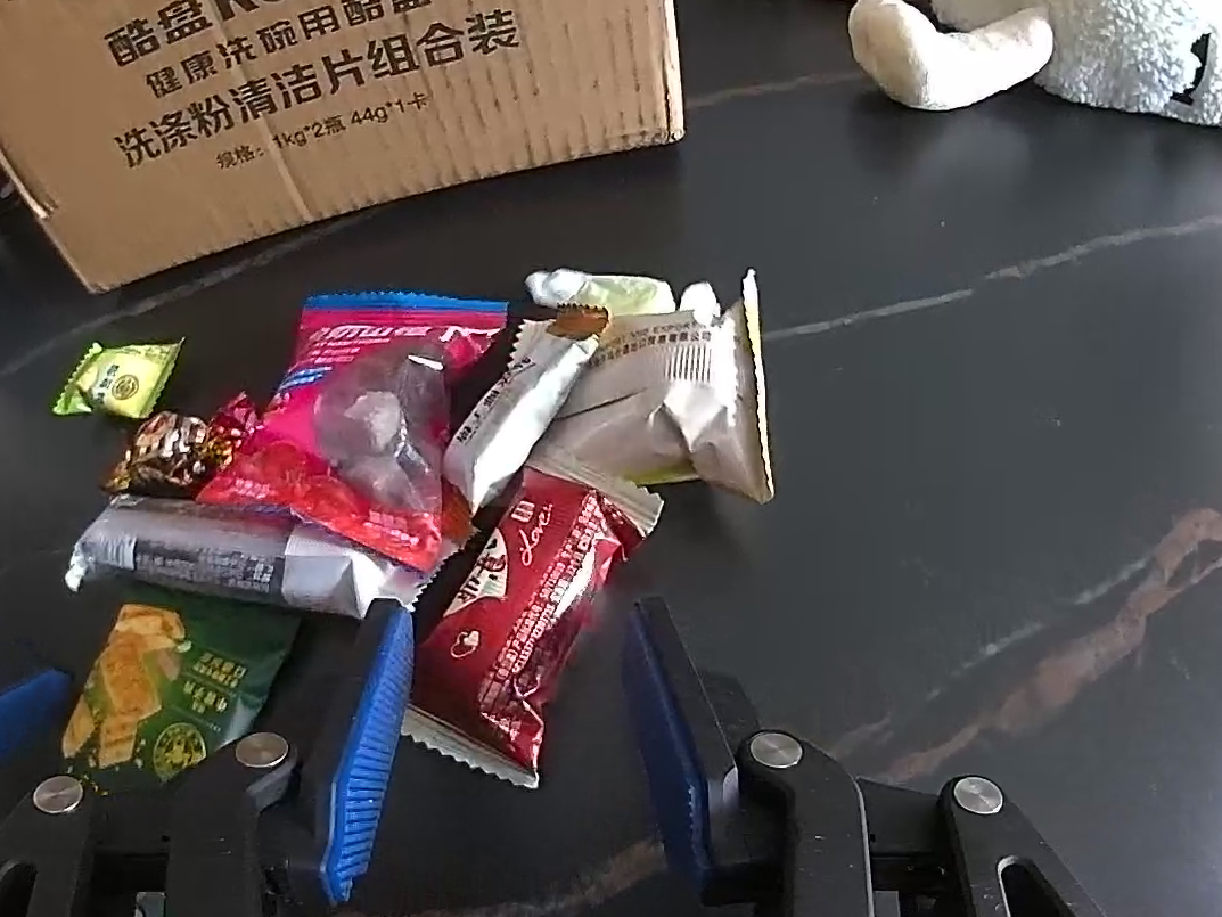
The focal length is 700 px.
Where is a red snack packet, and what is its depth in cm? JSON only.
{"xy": [490, 664], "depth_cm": 11.6}
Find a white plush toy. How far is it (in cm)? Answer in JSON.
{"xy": [1033, 0], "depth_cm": 17.8}
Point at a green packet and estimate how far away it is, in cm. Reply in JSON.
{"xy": [186, 669], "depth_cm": 13.5}
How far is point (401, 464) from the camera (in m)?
0.140
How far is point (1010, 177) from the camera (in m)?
0.182
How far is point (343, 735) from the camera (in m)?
0.080
